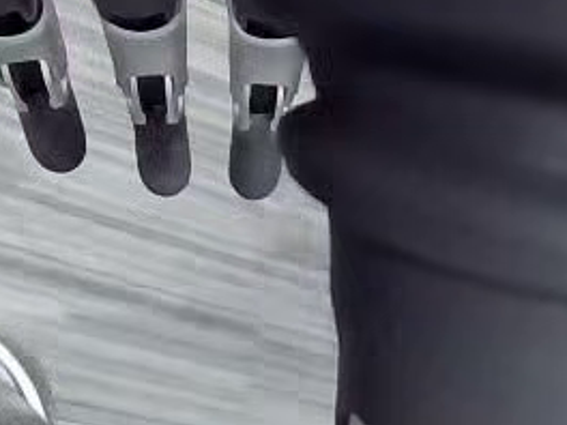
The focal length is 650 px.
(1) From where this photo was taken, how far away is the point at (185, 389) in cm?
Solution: Roughly 63.5 cm from the viewpoint.
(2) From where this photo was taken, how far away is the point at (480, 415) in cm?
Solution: Estimated at 6.8 cm.
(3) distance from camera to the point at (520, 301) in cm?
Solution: I'd estimate 6.1 cm.
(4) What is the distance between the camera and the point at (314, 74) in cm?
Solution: That's 6.9 cm.
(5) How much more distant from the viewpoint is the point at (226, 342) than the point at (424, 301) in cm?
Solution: I'd say 59.8 cm.
